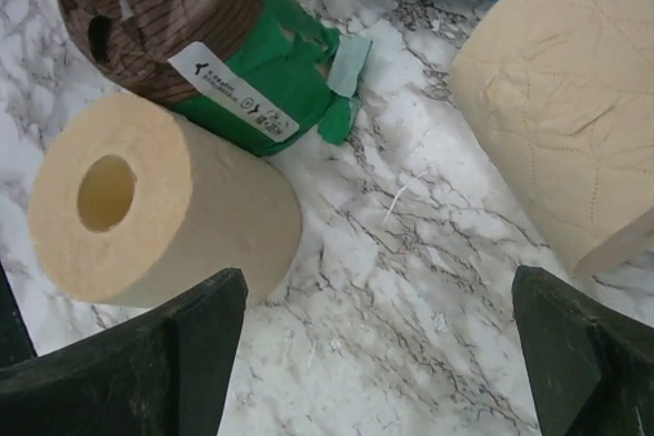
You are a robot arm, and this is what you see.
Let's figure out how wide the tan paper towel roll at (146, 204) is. About 3.9 in
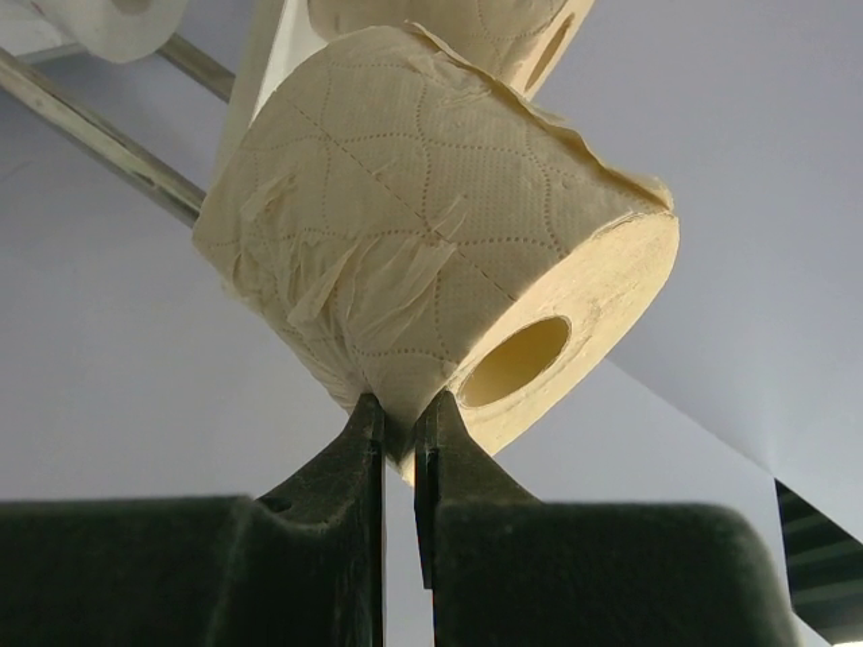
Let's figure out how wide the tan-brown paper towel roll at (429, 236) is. About 3.6 in
